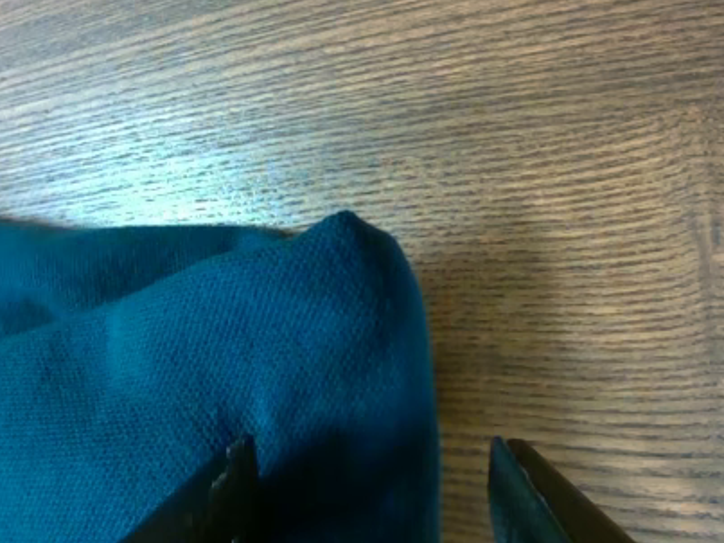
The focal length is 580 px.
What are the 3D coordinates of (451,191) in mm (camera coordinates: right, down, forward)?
(21, -19, 135)

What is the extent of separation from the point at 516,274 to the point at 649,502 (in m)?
0.06

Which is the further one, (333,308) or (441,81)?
(441,81)

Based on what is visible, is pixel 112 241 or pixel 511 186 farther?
pixel 112 241

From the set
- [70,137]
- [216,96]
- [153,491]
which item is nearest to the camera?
[153,491]

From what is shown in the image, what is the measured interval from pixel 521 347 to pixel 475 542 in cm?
4.7

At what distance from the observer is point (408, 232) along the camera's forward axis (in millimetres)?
140

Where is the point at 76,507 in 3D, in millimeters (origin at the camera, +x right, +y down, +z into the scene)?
(-55, 46, 117)

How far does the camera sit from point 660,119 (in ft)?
0.38

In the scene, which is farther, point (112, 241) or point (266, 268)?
point (112, 241)

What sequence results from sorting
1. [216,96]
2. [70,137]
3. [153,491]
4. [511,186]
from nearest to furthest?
[153,491]
[511,186]
[216,96]
[70,137]

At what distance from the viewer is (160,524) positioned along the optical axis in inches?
2.59

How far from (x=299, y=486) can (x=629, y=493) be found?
0.238ft

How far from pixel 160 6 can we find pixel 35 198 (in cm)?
7.3

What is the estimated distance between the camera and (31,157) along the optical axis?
18.7 cm

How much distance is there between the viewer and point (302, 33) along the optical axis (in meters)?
0.15

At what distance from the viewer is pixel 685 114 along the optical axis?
115 millimetres

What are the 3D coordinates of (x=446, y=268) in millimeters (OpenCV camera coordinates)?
(20, -1, 136)

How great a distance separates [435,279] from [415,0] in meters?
0.07

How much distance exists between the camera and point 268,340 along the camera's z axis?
10.1 cm

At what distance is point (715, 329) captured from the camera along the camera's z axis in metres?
0.12

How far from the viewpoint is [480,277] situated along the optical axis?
13.3 centimetres

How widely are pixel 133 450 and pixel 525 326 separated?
0.08 meters
